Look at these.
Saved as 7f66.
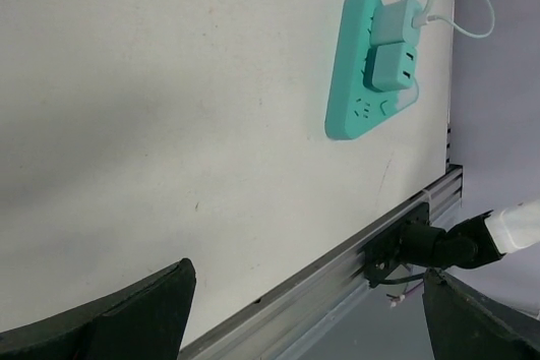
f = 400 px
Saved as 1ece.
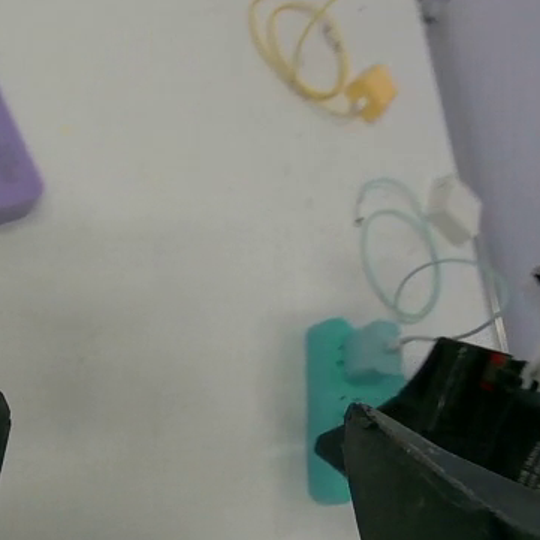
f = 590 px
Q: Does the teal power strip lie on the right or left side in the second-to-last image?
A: right
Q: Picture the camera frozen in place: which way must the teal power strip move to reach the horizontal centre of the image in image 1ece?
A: left
